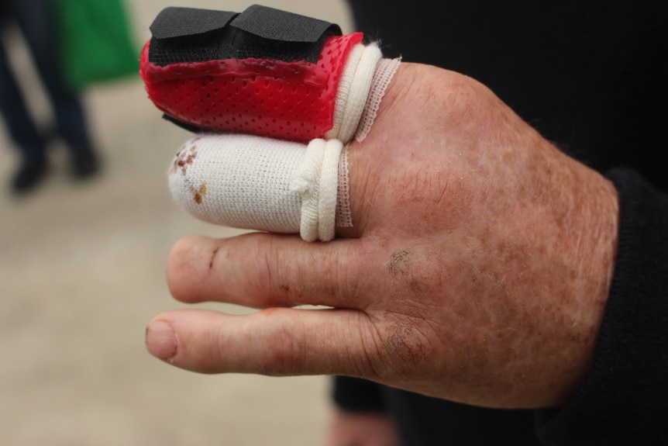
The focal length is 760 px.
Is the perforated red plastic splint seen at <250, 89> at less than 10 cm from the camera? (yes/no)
No.
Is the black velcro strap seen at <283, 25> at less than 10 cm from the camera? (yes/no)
No.
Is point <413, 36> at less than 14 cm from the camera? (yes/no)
No.
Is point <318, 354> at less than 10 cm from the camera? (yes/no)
No.
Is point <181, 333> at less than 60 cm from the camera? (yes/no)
Yes.
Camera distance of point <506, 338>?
22.8 cm from the camera.
